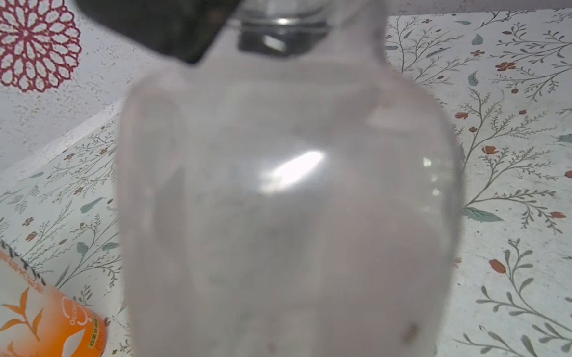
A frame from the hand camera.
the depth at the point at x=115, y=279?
30.2 centimeters.
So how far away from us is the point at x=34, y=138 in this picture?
54.9 centimeters.
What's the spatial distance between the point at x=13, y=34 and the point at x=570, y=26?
76.7 centimeters.
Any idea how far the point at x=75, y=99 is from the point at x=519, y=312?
69.0 centimeters.
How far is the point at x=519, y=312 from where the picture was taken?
20.2 centimeters.
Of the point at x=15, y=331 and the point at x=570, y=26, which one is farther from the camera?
The point at x=570, y=26.
